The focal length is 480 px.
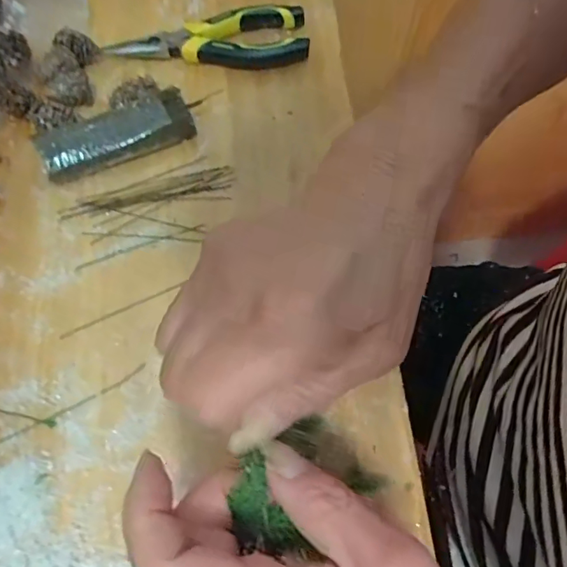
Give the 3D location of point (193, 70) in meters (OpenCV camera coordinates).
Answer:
(-0.070, -0.167, 0.380)

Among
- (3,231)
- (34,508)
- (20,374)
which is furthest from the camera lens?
(3,231)

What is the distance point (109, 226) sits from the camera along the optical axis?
325mm

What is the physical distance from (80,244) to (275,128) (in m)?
0.161

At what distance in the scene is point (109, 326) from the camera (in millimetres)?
299

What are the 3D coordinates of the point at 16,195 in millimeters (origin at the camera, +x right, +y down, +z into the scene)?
(-188, -62, 341)

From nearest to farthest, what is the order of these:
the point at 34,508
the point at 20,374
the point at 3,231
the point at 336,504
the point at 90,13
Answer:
1. the point at 336,504
2. the point at 34,508
3. the point at 20,374
4. the point at 3,231
5. the point at 90,13

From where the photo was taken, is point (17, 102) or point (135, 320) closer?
point (135, 320)

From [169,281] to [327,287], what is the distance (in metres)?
0.179

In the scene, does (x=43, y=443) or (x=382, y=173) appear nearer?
(x=382, y=173)

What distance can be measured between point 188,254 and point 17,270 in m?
0.110

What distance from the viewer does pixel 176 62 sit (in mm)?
378

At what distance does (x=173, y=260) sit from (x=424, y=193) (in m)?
0.184

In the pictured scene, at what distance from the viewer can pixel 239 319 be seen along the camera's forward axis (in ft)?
0.507

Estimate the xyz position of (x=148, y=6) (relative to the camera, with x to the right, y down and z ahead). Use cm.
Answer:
(-11.2, -23.0, 40.2)

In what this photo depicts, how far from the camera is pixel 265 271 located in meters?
0.159

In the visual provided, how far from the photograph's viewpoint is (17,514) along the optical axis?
25.3cm

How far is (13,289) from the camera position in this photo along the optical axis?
30.8 cm

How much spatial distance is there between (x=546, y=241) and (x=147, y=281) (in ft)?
3.192

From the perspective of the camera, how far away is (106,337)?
0.971 feet

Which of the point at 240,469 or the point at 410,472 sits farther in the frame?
the point at 410,472

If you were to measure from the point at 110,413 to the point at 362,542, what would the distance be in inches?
6.88

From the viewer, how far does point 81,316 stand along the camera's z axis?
30.1 centimetres
